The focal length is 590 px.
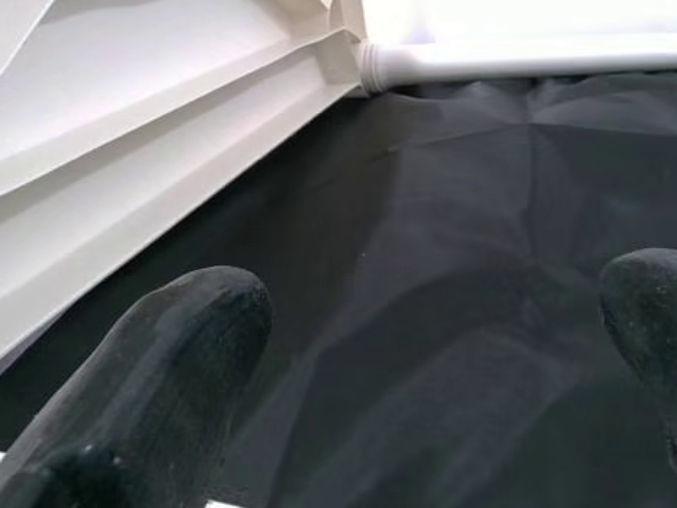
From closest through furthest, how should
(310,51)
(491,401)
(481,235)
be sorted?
(491,401)
(481,235)
(310,51)

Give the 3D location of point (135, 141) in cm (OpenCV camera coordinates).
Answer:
(-10.8, -6.1, 32.0)

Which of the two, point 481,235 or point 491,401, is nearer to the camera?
point 491,401

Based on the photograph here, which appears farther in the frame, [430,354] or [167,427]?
[430,354]

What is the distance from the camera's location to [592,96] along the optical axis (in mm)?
402

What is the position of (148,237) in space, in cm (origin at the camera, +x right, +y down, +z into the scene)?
(-10.0, -0.9, 31.8)

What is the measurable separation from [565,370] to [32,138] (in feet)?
0.783

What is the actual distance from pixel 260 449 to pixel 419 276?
10.3cm

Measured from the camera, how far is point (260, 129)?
1.396ft

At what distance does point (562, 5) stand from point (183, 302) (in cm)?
57.6

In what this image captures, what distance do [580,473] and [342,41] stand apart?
451 millimetres

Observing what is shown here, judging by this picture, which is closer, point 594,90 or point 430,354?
point 430,354

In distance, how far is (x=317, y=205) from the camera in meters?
0.343

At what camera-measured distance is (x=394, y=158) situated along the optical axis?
362 mm

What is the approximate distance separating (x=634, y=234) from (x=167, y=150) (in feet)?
0.834

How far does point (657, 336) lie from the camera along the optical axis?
8.2cm

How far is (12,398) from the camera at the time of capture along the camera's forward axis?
246mm

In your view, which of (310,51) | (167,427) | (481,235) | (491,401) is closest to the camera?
(167,427)

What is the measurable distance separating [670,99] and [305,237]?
0.889ft

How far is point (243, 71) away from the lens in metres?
0.394

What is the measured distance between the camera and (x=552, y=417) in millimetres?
196

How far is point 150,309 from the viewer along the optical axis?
0.265ft

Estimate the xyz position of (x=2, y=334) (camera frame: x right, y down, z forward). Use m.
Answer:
(-0.136, 0.032, 0.252)
